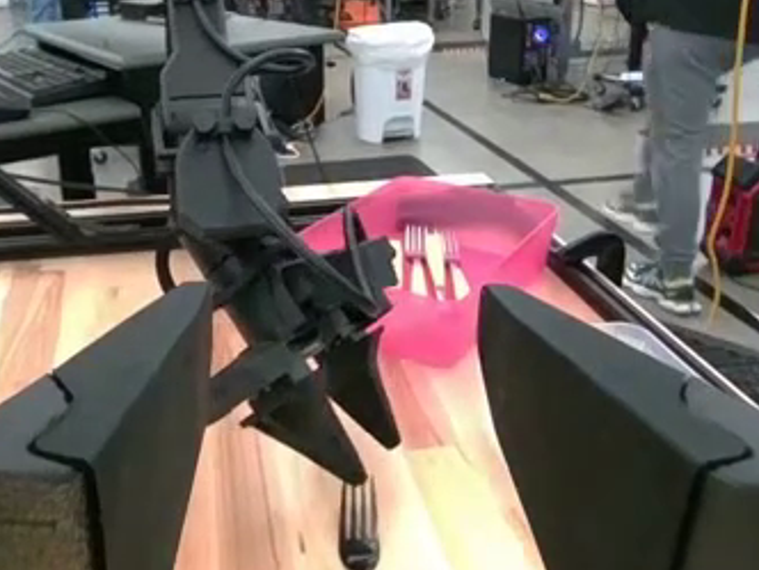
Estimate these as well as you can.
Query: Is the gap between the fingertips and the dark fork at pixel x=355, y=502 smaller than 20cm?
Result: No.
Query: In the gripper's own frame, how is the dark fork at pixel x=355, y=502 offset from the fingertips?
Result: 3.8cm right, 29.2cm down, 27.0cm forward.
